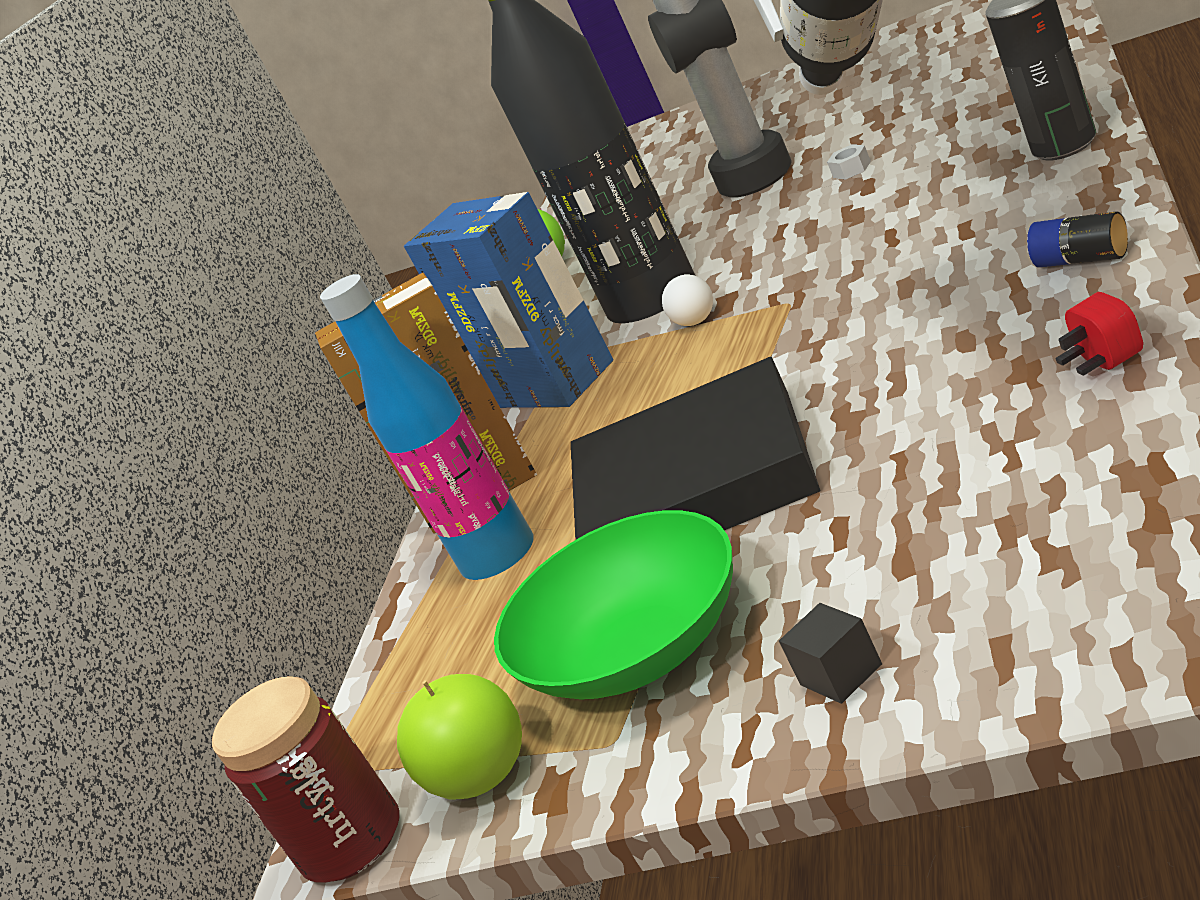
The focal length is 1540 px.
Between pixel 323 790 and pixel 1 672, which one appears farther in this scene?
pixel 1 672

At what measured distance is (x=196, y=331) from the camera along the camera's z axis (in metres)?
1.560

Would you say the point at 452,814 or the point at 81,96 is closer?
the point at 452,814

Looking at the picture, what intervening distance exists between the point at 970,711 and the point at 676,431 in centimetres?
36.1

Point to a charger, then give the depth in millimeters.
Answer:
(1100, 333), 952 millimeters

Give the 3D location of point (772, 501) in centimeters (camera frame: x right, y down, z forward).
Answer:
(11.2, 3.4, 100.2)

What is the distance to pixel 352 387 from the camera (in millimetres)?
1123

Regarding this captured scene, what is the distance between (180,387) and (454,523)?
54.6 cm

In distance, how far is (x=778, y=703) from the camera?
846 millimetres

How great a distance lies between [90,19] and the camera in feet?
5.072

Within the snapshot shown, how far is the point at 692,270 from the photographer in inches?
53.86

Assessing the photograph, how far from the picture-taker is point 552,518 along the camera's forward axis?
1.124m

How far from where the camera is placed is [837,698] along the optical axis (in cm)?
82.3

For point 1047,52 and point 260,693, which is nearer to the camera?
point 260,693

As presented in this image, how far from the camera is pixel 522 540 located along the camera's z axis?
1.097m

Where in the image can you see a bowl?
(617,606)

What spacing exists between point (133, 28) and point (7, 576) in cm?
67.2

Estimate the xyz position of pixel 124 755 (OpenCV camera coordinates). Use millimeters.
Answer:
(-397, 255, 1282)

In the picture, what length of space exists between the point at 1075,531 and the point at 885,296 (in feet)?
1.213
